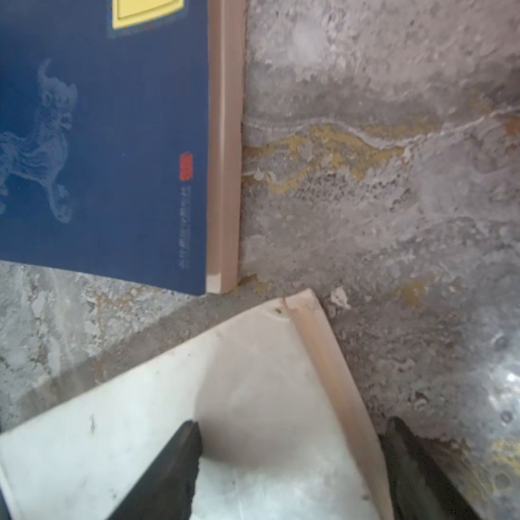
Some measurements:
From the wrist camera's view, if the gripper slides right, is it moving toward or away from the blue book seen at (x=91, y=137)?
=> Away from.
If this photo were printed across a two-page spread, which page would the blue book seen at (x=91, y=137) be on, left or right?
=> Left.
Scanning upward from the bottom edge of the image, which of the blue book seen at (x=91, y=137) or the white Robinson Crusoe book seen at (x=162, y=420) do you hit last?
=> The blue book.
